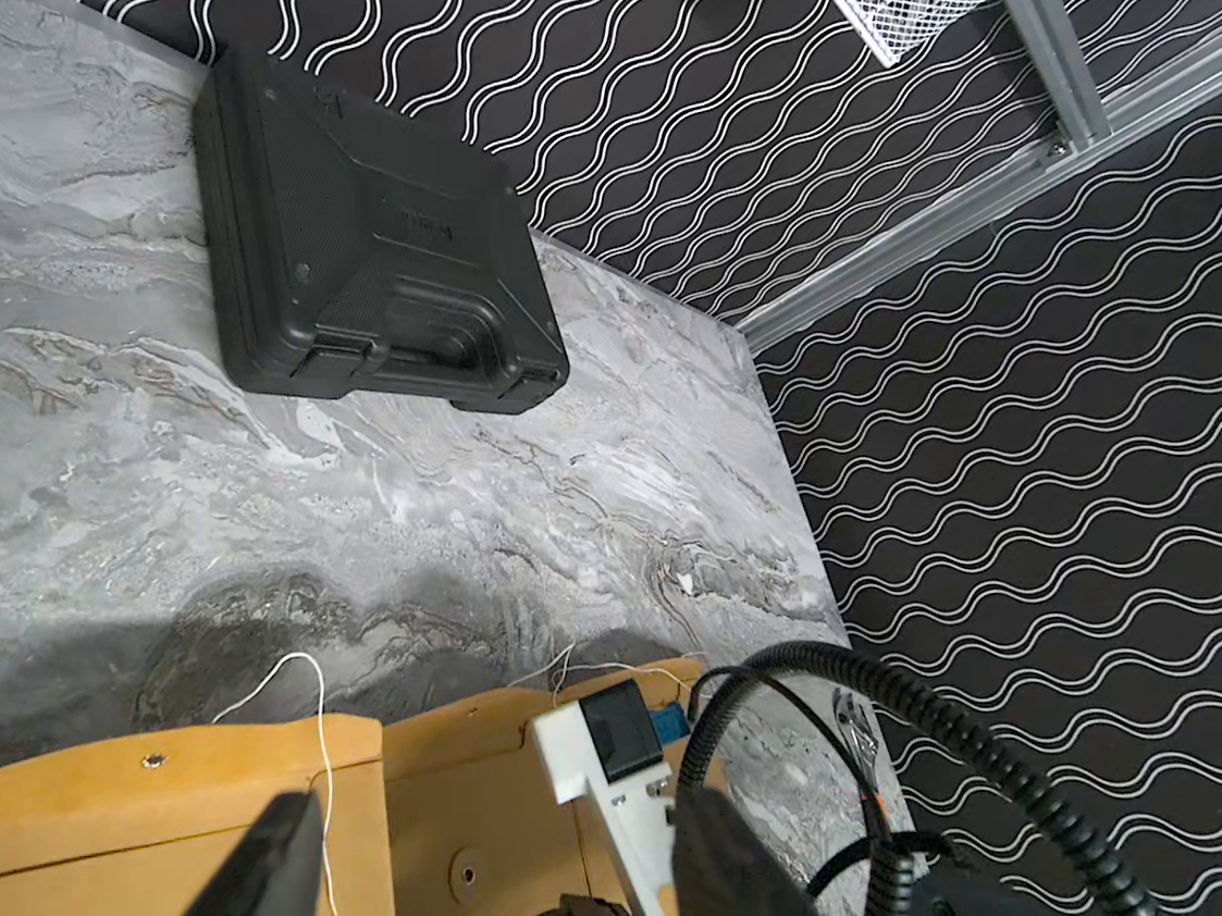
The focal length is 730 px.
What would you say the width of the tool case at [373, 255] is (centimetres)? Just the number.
22.4

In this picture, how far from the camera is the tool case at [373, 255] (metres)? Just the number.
0.417

